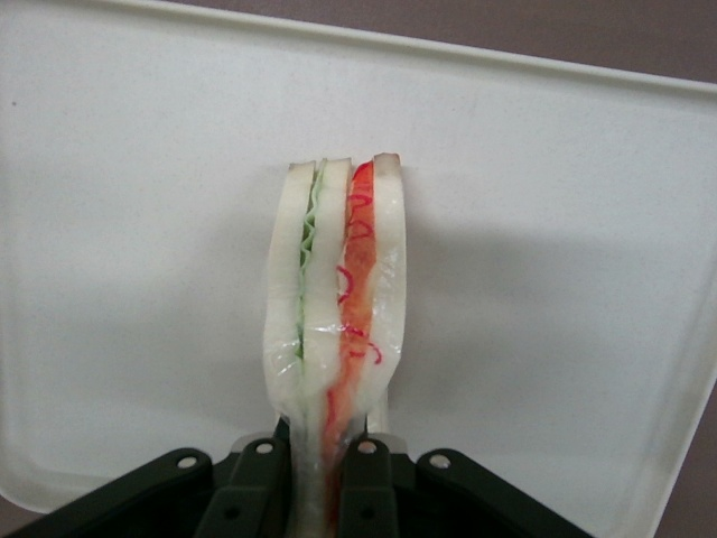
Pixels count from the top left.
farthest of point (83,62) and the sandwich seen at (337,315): point (83,62)
